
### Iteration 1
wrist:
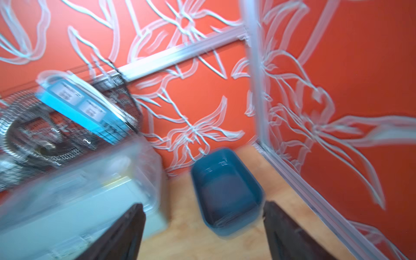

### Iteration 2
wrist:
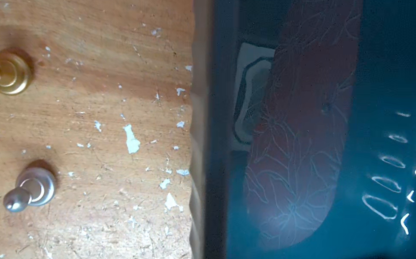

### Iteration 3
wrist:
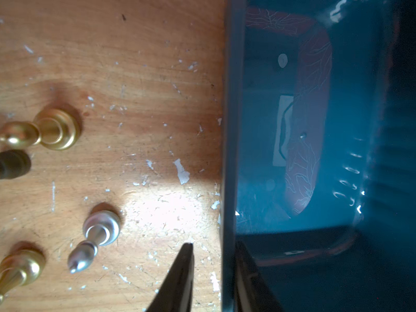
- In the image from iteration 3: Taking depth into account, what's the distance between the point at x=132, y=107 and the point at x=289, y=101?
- 4.7 inches
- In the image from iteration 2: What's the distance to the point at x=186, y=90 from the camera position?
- 8.5 inches

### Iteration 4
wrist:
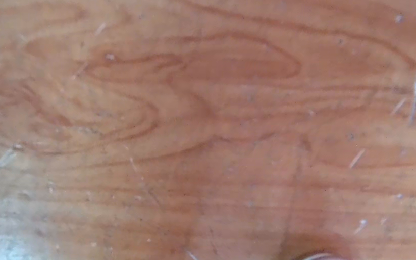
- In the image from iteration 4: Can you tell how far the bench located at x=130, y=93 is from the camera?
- 3.3 inches
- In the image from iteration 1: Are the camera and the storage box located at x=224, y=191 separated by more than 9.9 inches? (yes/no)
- yes
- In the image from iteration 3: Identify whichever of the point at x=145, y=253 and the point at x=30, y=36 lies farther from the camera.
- the point at x=145, y=253
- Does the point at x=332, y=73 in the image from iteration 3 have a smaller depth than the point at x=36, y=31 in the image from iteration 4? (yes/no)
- no
